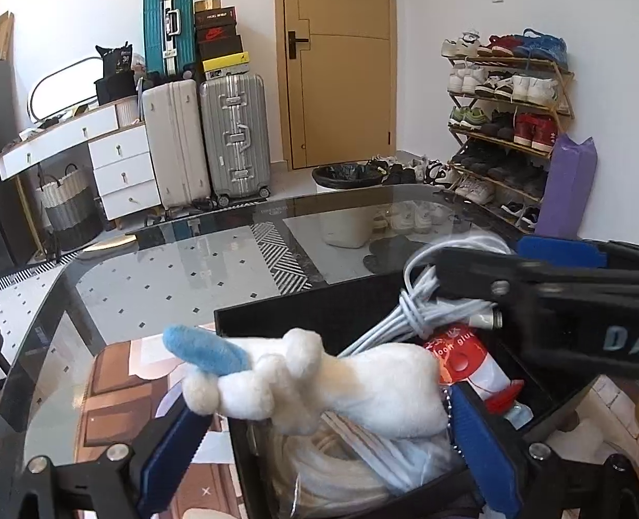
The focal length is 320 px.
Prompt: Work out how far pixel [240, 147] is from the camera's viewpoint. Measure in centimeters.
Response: It's 160.4 centimeters away.

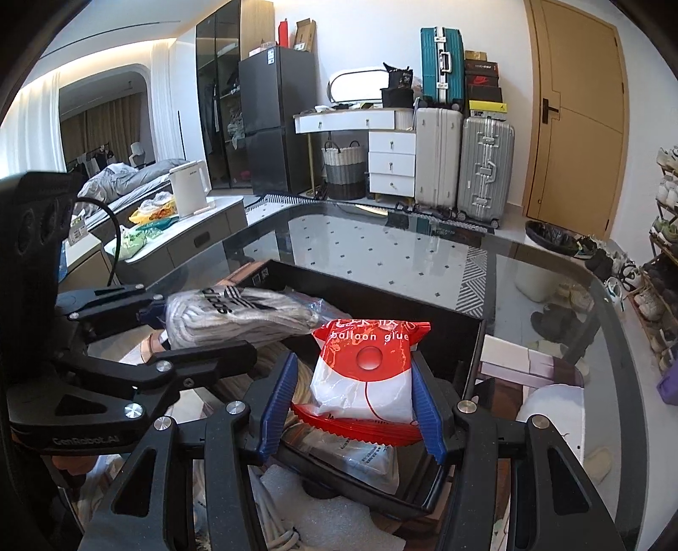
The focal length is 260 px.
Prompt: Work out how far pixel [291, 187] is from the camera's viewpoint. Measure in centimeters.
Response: It's 237.5 centimeters away.

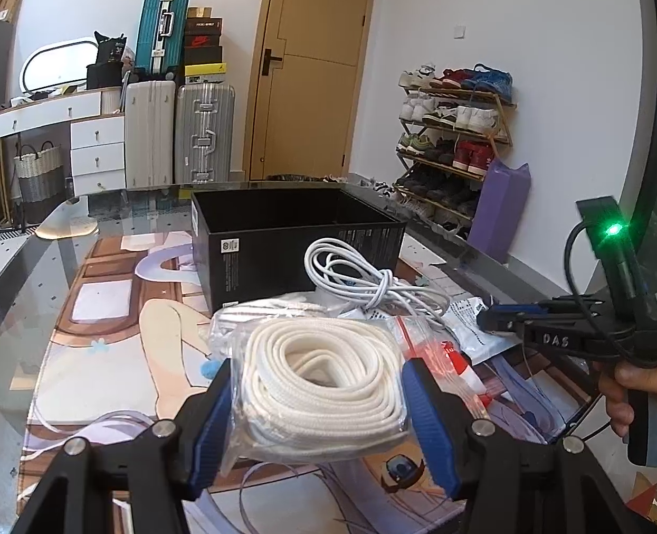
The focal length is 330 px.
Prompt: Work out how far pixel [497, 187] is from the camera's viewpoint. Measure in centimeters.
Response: It's 127.7 centimeters away.

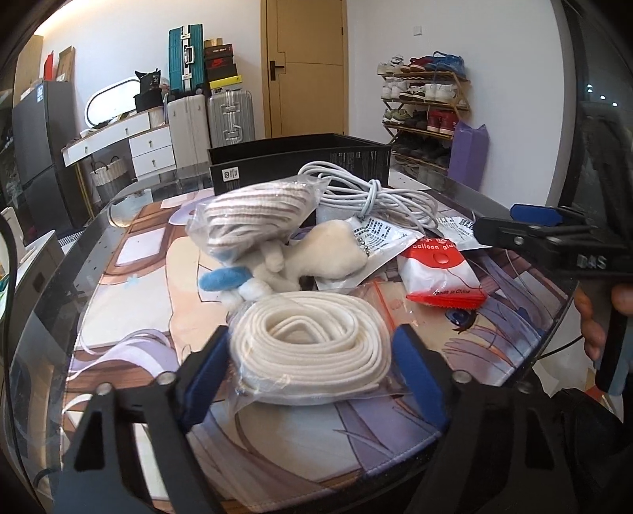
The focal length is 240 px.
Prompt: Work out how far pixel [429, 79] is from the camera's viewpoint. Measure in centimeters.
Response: It's 109.8 centimeters away.

